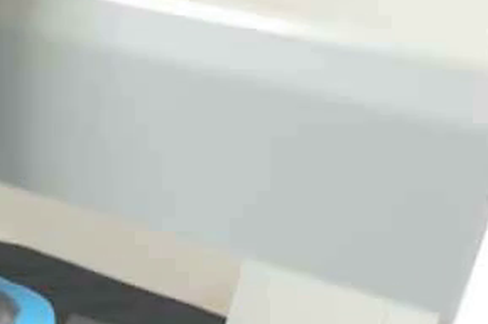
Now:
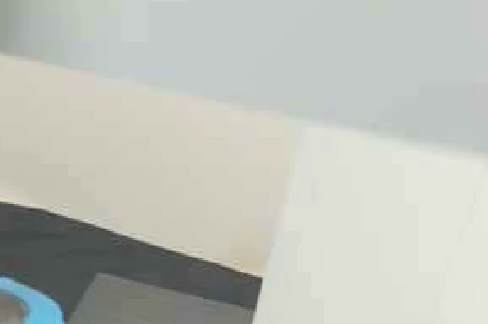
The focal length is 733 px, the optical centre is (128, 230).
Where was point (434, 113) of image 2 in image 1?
[320, 255]
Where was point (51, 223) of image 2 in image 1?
[29, 259]
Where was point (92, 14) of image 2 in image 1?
[50, 155]
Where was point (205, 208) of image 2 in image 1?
[178, 249]
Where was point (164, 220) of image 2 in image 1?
[139, 259]
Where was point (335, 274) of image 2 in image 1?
out of view
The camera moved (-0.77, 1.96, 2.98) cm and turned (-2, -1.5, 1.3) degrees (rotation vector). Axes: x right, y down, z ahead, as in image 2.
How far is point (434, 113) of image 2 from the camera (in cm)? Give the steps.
Same point in image 1: (320, 255)
Lens distortion: small
Corrected for the turn = (320, 255) rotated by (2, 1.5, -1.3) degrees = (341, 225)
Parallax in y = 225 - 113 = 112 px
Pixels from centre = 225 - 230 = -5 px
Depth = (focal length * move down - pixels from centre * move ahead) / parallax = (733 * 1.96 - (-5) * 2.98) / 112 = (1436.68 - (-14.9)) / 112 = 1451.58 / 112 = 13.0 cm
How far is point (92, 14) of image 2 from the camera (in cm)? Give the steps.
Same point in image 1: (50, 155)
Lens distortion: small
Corrected for the turn = (50, 155) rotated by (2, 1.5, -1.3) degrees = (67, 131)
Parallax in y = 131 - 14 = 117 px
Pixels from centre = 131 - 230 = -99 px
Depth = (focal length * move down - pixels from centre * move ahead) / parallax = (733 * 1.96 - (-99) * 2.98) / 117 = (1436.68 - (-295.02)) / 117 = 1731.7 / 117 = 14.8 cm
